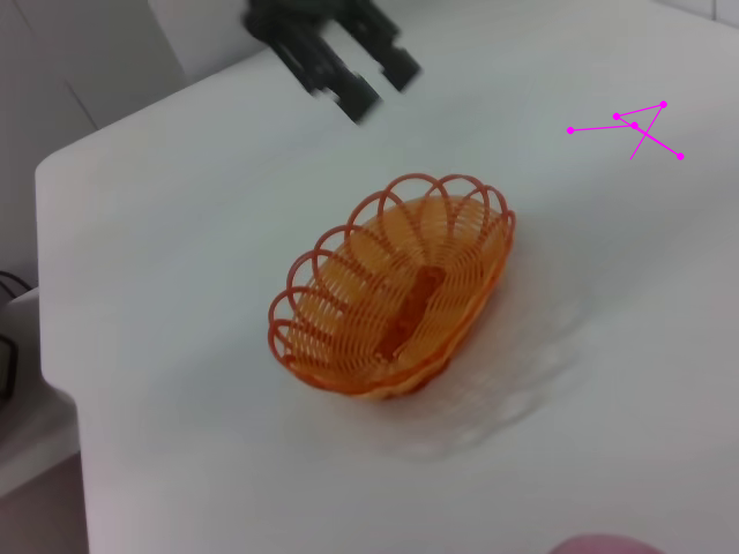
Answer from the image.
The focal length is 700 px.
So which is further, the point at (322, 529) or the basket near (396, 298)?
the basket near (396, 298)
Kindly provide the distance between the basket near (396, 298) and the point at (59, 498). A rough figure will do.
572 mm
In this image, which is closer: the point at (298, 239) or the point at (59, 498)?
the point at (298, 239)
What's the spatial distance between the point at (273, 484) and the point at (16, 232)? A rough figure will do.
956 mm
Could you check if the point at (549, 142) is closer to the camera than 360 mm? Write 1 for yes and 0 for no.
0
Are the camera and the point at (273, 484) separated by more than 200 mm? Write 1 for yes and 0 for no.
1
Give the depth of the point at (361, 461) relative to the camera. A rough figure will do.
391 mm
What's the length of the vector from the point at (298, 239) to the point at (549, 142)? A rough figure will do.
216 mm
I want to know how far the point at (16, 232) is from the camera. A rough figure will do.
1167 mm
